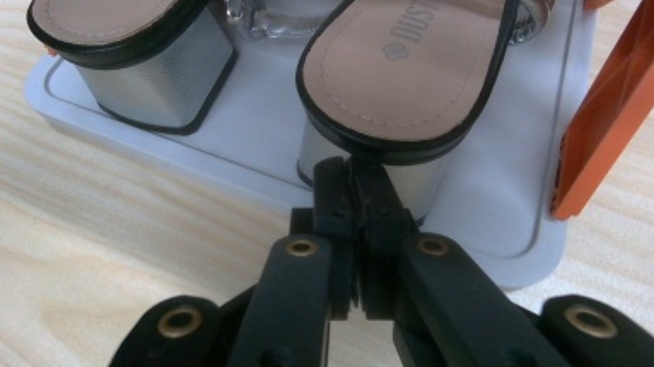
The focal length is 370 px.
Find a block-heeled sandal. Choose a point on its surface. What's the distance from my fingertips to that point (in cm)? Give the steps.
Where the fingertips would meet: at (341, 183), depth ≈ 11.2 cm
Block-heeled sandal: at (120, 14), depth ≈ 12.7 cm
Forward = object depth - fingertip depth = 12.7 - 11.2 = 1.5 cm
Right of the fingertips ≈ -7.5 cm
Down from the fingertips ≈ -5.7 cm
Total distance = √(forward² + right² + down²) = √(1.5² + (-7.5)² + (-5.7)²) = 9.5 cm
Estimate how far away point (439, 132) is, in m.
0.09
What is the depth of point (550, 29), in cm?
17.1
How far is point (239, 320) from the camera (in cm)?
6.3
